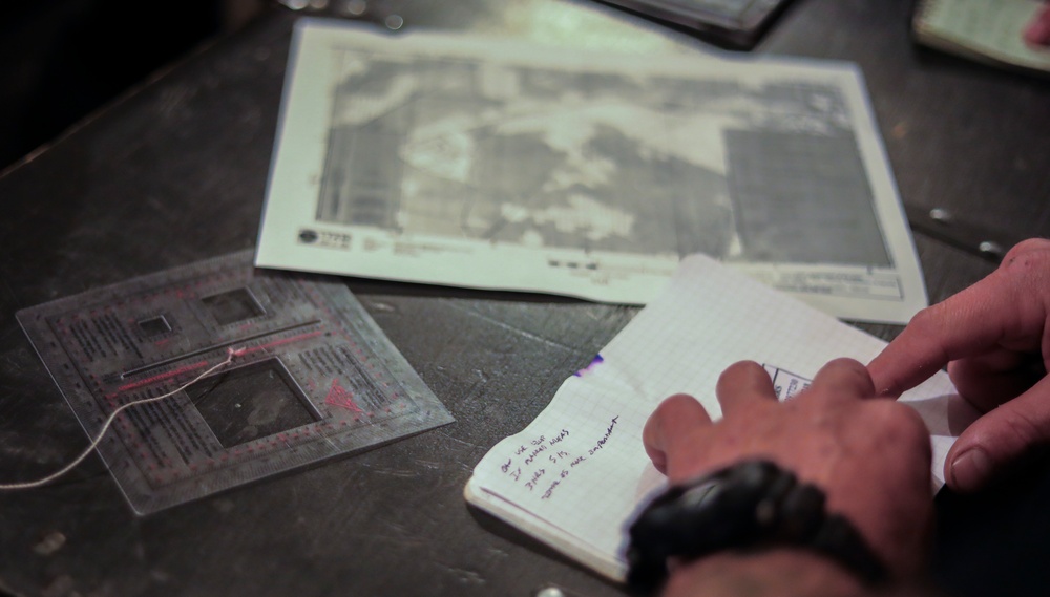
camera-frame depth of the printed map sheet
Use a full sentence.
Along the camera's viewing axis, the printed map sheet is 59.9 cm out.
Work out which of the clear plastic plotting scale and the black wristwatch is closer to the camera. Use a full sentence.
Comparing the clear plastic plotting scale with the black wristwatch, the nearer to the camera is the black wristwatch.
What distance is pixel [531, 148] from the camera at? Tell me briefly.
The distance between the lens and pixel [531, 148] is 60.7 cm.
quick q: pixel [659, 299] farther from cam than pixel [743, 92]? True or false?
false
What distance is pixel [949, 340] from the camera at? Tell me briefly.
Pixel [949, 340] lies at roughly 48.6 cm from the camera.
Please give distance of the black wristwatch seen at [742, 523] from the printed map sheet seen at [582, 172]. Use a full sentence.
The actual distance between the black wristwatch seen at [742, 523] and the printed map sheet seen at [582, 172] is close to 24.2 cm.
